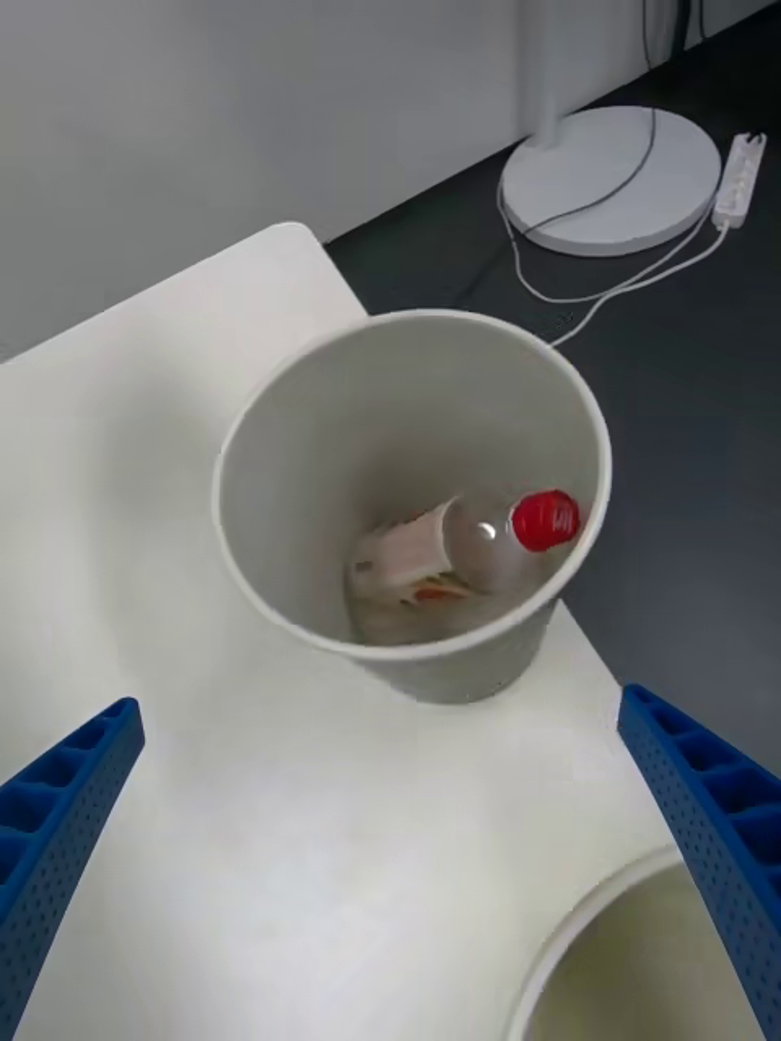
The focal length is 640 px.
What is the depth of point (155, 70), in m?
1.350
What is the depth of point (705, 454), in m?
1.352
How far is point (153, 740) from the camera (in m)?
0.532
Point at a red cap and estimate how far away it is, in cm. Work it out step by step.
Pixel: (541, 522)
Opposite edges: (515, 531), (577, 507)
Size in pixels = √((577 − 515)² + (531 − 507)²) = 66 px
True size ≈ 3.7 cm
Depth = focal length × true size / size in pixels = 640 × 3.7 / 66 = 35.9 cm
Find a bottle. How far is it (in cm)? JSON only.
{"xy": [462, 561], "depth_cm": 40.5}
